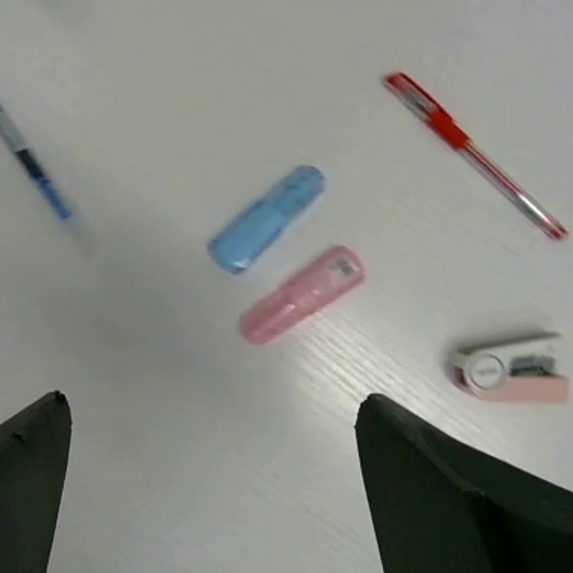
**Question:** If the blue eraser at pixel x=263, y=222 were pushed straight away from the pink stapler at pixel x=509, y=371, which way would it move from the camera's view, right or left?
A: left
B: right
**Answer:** A

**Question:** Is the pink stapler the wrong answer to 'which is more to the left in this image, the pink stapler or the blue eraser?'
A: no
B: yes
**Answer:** B

